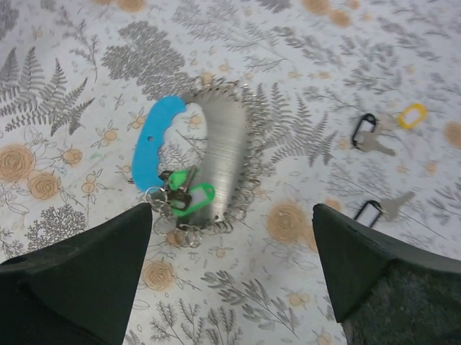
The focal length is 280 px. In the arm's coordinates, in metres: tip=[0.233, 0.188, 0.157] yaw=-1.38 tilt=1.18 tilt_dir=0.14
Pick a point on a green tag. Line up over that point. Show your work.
Green tag: pixel (202, 193)
Where the gripper would land: (216, 236)
Gap right in the picture ≈ -0.015 m
Gap up in the picture ≈ 0.043 m
Picture right, in the arm's axes = (cos(yaw), sin(yaw)) = (cos(-1.38), sin(-1.38)) = (0.190, -0.982)
Picture up, in the arm's axes = (-sin(yaw), cos(yaw)) = (0.982, 0.190)
Move = gap right * picture right + gap up * picture up = -0.015 * (0.190, -0.982) + 0.043 * (0.982, 0.190) = (0.039, 0.023) m
Goal = tip + move = (0.233, 0.188) + (0.039, 0.023) = (0.272, 0.211) m
Length of the move = sqrt(0.039^2 + 0.023^2) = 0.045 m
Already lined up (within 0.02 m)? 0.045 >= 0.02, so no
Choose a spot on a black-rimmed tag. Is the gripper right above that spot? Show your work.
Black-rimmed tag: pixel (370, 212)
Where the gripper would land: (216, 236)
Gap right in the picture ≈ 0.172 m
Gap up in the picture ≈ 0.028 m
Picture right, in the arm's axes = (cos(yaw), sin(yaw)) = (cos(-1.38), sin(-1.38)) = (0.190, -0.982)
Picture up, in the arm's axes = (-sin(yaw), cos(yaw)) = (0.982, 0.190)
Move = gap right * picture right + gap up * picture up = 0.172 * (0.190, -0.982) + 0.028 * (0.982, 0.190) = (0.060, -0.164) m
Goal = tip + move = (0.233, 0.188) + (0.060, -0.164) = (0.293, 0.024) m
Length of the move = sqrt(0.060^2 + (-0.164)^2) = 0.175 m
Lined up (within 0.02 m)? 0.175 >= 0.02, so no
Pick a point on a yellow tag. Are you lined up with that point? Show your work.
Yellow tag: pixel (415, 113)
Where the gripper would land: (216, 236)
Gap right in the picture ≈ 0.254 m
Gap up in the picture ≈ 0.159 m
Picture right, in the arm's axes = (cos(yaw), sin(yaw)) = (cos(-1.38), sin(-1.38)) = (0.190, -0.982)
Picture up, in the arm's axes = (-sin(yaw), cos(yaw)) = (0.982, 0.190)
Move = gap right * picture right + gap up * picture up = 0.254 * (0.190, -0.982) + 0.159 * (0.982, 0.190) = (0.204, -0.219) m
Goal = tip + move = (0.233, 0.188) + (0.204, -0.219) = (0.437, -0.031) m
Length of the move = sqrt(0.204^2 + (-0.219)^2) = 0.299 m
Lined up (within 0.02 m)? 0.299 >= 0.02, so no
